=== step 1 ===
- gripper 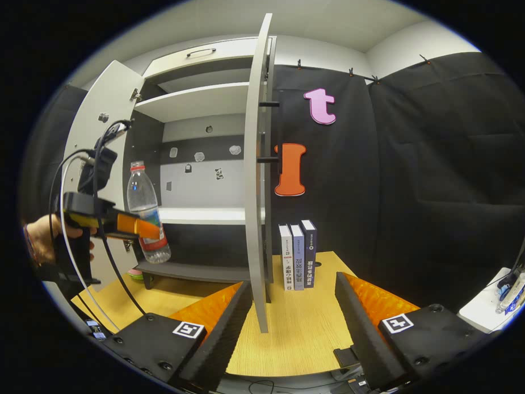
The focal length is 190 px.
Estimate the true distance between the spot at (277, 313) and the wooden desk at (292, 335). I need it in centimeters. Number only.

11.9

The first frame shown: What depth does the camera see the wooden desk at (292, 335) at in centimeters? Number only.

36.0

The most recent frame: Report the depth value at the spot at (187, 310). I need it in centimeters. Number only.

9.0

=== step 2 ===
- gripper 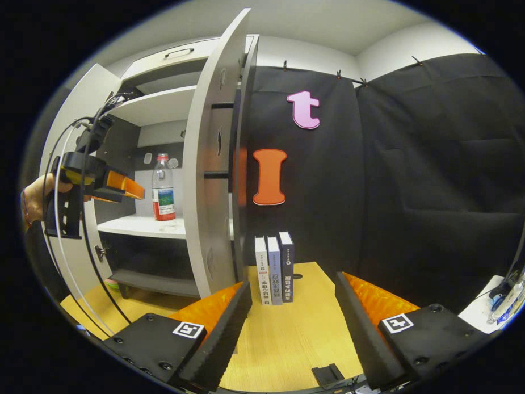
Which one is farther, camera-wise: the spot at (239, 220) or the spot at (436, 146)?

spot at (436, 146)

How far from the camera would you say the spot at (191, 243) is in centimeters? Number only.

17.2

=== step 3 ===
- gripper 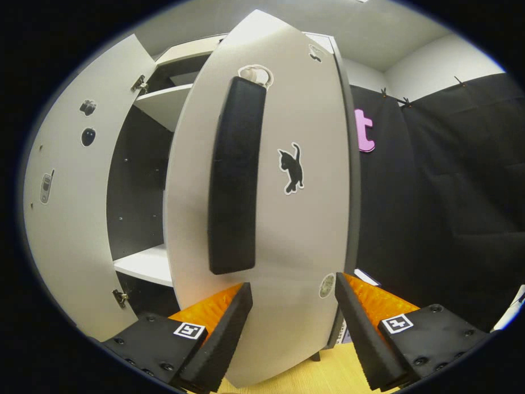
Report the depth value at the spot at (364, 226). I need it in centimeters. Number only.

71.4

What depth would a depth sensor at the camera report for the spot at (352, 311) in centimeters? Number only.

8.0

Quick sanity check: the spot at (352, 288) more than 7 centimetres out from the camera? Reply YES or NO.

YES

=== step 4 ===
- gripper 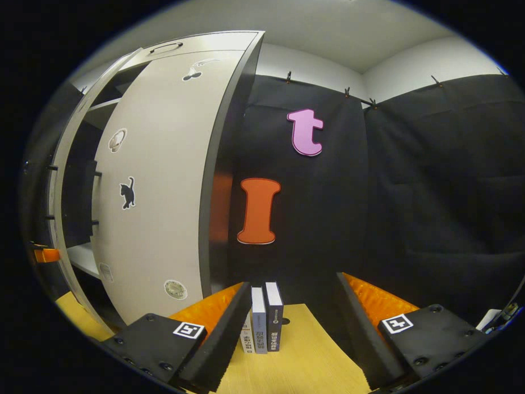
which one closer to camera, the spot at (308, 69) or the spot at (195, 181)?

spot at (195, 181)

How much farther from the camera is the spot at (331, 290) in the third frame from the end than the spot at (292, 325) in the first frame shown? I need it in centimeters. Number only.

21.9

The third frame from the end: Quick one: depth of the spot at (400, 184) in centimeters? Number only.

71.5

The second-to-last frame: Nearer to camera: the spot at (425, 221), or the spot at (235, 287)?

spot at (235, 287)

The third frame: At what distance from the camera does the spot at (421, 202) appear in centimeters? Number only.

69.7

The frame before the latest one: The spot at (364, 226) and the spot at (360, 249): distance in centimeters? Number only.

12.1

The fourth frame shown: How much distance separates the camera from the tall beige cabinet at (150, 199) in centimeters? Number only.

26.1

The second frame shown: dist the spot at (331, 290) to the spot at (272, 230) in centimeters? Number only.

43.7

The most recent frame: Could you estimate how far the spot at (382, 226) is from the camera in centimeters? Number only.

72.3

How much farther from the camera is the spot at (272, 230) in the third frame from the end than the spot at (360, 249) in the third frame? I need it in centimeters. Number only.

19.5

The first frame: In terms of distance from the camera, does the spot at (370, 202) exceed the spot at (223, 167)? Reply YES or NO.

YES

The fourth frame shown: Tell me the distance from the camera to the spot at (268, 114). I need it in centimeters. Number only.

81.2

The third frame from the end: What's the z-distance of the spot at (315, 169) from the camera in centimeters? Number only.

89.9

